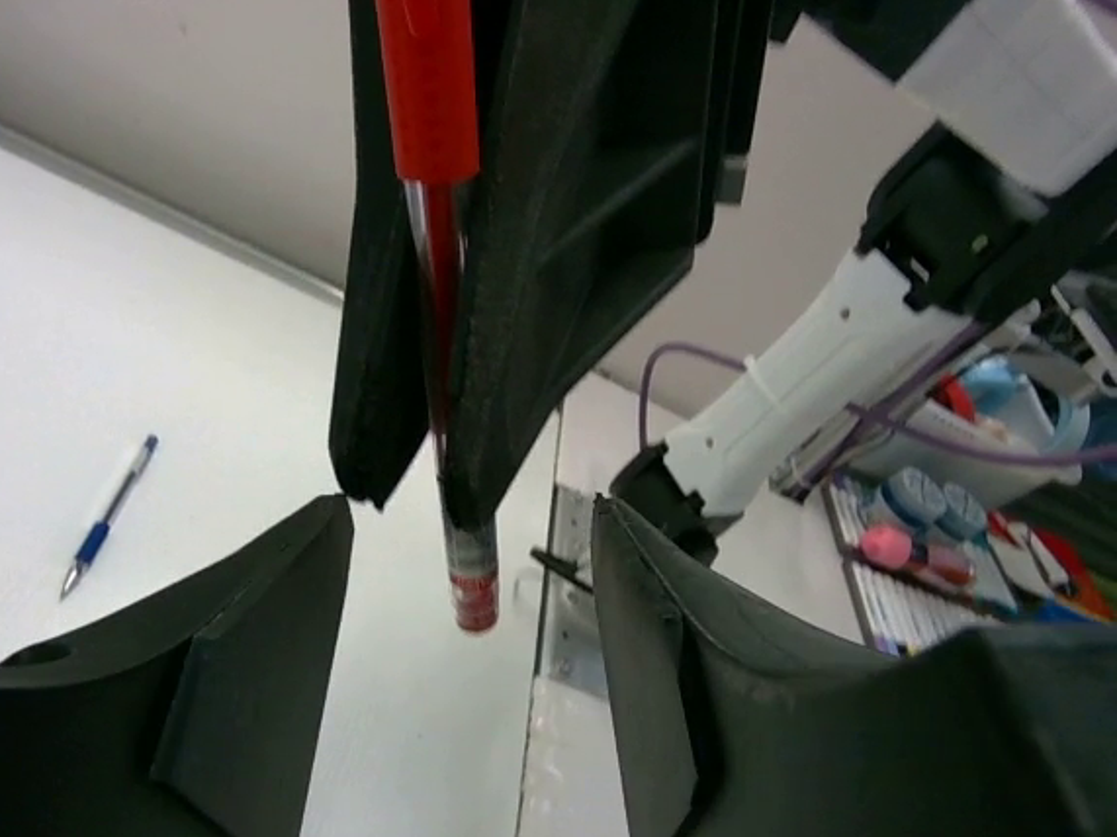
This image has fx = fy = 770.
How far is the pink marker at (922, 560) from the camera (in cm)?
88.7
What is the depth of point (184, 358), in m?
0.630
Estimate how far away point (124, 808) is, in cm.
6.4
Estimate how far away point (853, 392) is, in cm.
46.4
